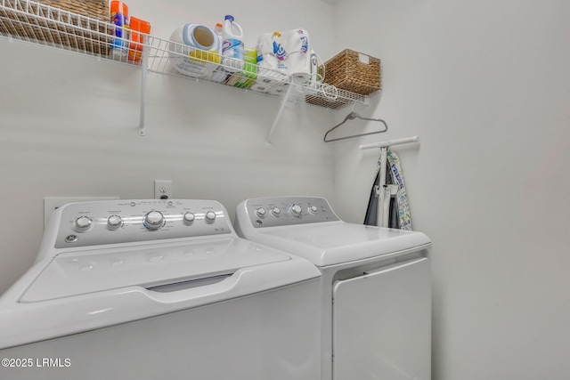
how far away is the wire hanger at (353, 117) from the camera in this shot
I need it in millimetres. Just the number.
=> 1744
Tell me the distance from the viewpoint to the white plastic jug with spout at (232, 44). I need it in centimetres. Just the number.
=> 133.1
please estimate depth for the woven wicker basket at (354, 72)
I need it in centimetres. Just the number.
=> 157.4
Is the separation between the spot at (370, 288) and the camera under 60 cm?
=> no
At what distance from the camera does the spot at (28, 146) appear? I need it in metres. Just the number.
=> 1.197
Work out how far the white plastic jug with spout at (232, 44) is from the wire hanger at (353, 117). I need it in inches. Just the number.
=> 28.9
